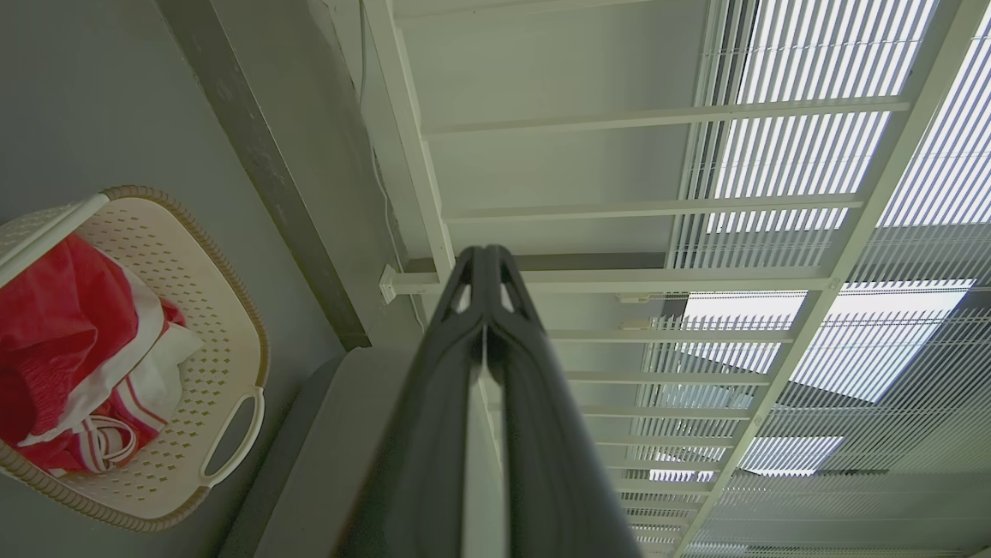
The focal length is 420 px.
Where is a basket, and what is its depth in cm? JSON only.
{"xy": [205, 301], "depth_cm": 48.6}
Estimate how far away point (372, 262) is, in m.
0.98
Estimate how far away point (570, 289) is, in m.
0.96
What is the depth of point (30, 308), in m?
0.32
